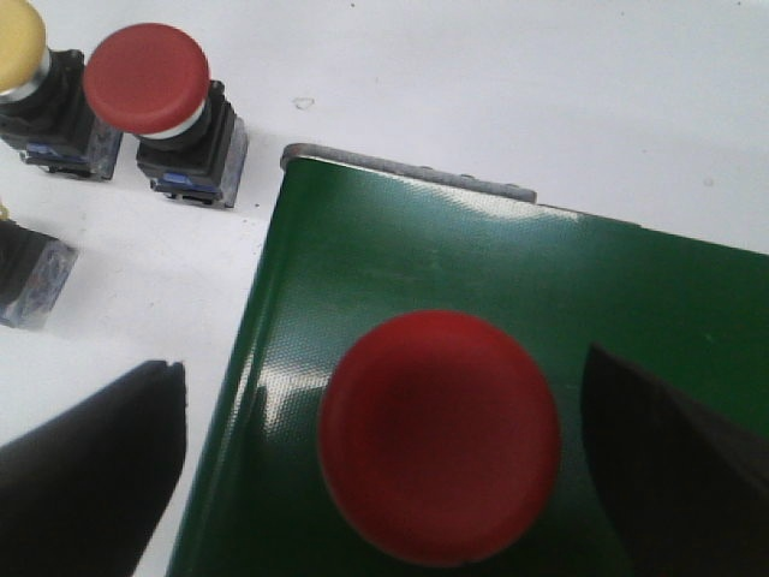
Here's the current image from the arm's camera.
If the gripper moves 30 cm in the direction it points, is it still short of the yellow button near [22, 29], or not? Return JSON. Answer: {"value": false}
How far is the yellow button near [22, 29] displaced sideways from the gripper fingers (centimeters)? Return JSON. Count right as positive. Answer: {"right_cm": -11.3}
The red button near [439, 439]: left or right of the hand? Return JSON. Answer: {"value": "right"}
